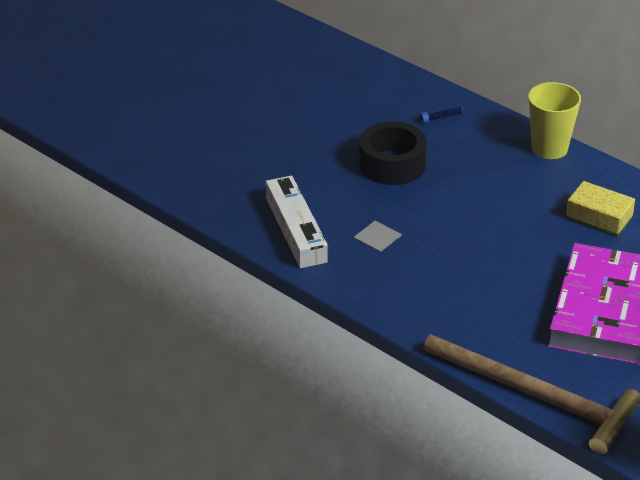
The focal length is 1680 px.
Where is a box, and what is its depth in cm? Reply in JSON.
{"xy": [296, 222], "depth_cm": 255.5}
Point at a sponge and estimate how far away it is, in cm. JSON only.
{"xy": [600, 209], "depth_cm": 257.0}
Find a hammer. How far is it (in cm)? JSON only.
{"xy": [545, 391], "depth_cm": 229.2}
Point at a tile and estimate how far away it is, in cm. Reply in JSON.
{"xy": [377, 236], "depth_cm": 258.2}
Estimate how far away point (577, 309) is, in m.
2.402
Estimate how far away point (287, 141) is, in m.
2.778
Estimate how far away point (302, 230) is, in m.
2.540
